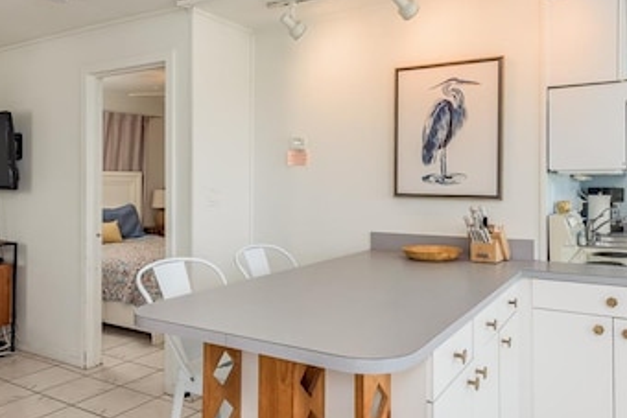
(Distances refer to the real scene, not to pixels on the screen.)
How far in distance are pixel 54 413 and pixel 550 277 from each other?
2766 millimetres

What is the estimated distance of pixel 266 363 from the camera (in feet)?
4.84

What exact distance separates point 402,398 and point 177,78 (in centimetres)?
249

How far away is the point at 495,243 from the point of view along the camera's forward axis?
2.61 meters

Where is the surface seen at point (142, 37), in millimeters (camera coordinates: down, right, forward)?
(-1132, -1125, 3412)

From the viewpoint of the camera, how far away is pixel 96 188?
3780mm

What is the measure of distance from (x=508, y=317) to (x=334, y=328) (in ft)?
3.37

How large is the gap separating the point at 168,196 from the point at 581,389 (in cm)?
242

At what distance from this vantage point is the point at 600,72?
2.56 m

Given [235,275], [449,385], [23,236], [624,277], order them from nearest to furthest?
[449,385]
[624,277]
[235,275]
[23,236]

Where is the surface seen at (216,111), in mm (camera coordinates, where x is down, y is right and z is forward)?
(-631, -623, 3358)

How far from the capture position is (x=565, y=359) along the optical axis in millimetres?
2334

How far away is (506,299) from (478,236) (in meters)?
0.52

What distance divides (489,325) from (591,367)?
0.69 m

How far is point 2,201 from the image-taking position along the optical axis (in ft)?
14.0

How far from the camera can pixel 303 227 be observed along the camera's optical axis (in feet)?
11.4

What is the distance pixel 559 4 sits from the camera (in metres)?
2.63

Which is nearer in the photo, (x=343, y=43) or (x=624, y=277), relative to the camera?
(x=624, y=277)

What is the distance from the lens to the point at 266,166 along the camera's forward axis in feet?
11.8

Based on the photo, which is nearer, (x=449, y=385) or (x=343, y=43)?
(x=449, y=385)

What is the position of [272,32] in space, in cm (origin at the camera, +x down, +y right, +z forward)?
(-120, -28, 352)

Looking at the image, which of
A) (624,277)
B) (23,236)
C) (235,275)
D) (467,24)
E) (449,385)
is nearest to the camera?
(449,385)

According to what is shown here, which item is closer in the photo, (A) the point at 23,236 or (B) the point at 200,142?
(B) the point at 200,142
